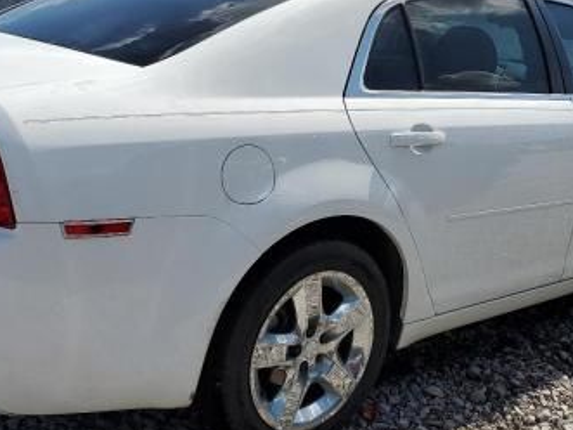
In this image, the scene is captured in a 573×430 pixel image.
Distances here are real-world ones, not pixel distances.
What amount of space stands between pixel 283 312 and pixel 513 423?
3.75ft

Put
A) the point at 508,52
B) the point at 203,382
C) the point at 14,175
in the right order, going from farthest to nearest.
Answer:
the point at 508,52 → the point at 203,382 → the point at 14,175

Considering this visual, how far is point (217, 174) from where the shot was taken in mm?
2590

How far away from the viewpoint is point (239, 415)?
9.41ft

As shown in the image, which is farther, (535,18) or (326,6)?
(535,18)

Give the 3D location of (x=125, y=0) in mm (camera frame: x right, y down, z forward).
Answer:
(-590, -785, 3382)

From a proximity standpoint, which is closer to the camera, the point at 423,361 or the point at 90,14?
the point at 90,14

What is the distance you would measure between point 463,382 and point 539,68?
1320 mm

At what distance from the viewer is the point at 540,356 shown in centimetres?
410

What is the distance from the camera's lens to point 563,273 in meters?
3.90

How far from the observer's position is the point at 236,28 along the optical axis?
9.46 ft

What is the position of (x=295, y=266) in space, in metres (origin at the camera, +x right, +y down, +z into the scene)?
(0.03, 0.15, 2.80)

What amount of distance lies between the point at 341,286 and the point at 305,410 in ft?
1.40

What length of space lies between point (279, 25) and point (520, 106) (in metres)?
1.12

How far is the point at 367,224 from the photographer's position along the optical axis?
304 centimetres

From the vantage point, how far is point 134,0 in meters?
3.35

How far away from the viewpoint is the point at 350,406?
3.20m

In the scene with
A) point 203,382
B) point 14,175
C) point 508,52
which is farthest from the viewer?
point 508,52

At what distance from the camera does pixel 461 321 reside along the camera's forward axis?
141 inches

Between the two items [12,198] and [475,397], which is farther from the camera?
[475,397]

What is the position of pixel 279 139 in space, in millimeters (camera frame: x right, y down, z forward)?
(-20, -223, 2731)

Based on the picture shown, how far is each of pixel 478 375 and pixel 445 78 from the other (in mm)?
1292

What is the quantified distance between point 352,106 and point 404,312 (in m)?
0.79
